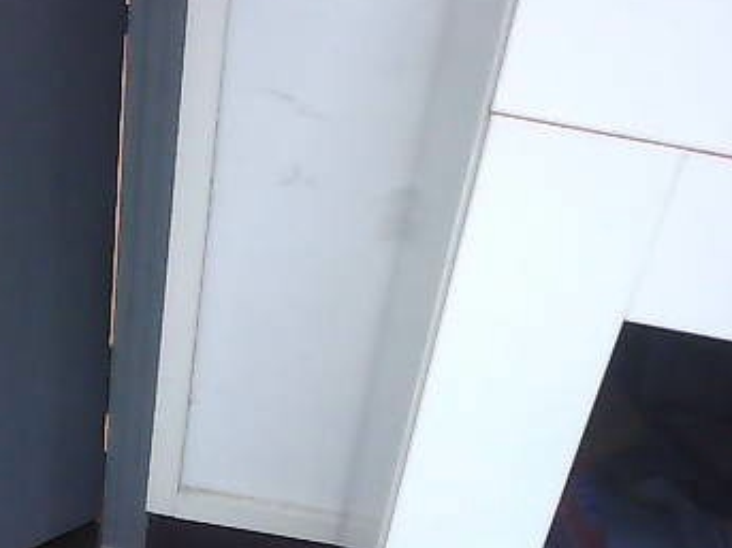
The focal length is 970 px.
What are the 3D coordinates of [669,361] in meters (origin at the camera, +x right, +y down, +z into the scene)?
(0.134, 0.039, 0.429)

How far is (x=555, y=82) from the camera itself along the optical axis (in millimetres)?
363

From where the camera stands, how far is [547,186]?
384 millimetres

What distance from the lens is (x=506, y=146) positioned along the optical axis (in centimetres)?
37.7

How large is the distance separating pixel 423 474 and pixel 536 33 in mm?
205

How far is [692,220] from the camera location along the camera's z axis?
385 mm

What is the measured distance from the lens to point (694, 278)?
0.40 m

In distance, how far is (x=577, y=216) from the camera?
0.39 meters

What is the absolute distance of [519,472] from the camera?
0.44 metres

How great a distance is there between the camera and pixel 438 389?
16.89 inches

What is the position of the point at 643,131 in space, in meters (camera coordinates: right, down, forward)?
(0.103, -0.053, 0.369)

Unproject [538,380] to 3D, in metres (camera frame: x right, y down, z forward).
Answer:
(0.076, 0.047, 0.423)

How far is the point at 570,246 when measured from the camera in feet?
1.29
